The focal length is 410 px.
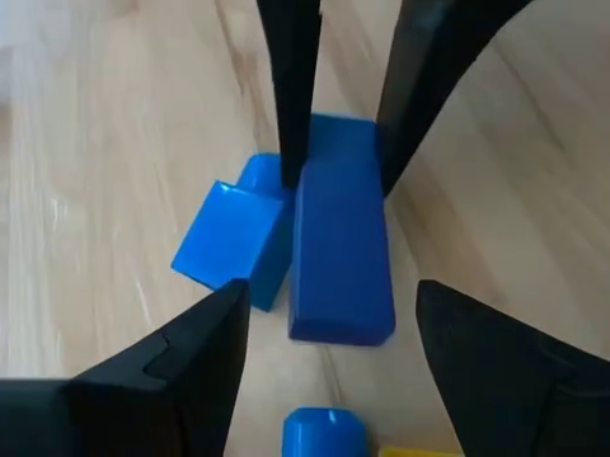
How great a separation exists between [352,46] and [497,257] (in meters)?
0.124

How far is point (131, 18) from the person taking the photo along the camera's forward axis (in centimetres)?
25.2

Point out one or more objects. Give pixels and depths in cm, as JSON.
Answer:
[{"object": "bar", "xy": [338, 254], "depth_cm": 10.9}, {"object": "smaller blue brick", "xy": [229, 241], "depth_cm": 14.9}]

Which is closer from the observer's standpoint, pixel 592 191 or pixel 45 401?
pixel 45 401

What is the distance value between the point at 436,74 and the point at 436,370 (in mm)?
77

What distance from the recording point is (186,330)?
7.5 centimetres

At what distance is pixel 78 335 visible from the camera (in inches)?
7.14

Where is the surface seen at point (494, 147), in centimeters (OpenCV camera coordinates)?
(7.9, -3.4, 17.3)

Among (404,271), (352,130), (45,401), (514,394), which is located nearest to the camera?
(45,401)

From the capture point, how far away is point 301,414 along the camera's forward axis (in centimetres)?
12.9

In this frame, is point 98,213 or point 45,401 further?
point 98,213

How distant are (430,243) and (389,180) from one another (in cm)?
4.5

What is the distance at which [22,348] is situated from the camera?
18.5cm

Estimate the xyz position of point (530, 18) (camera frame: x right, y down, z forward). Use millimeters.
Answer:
(104, -97, 192)

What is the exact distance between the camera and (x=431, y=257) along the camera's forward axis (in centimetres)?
16.3

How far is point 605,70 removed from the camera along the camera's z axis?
175 mm

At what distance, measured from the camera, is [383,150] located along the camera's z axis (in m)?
0.128

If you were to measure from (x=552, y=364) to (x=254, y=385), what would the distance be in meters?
0.118
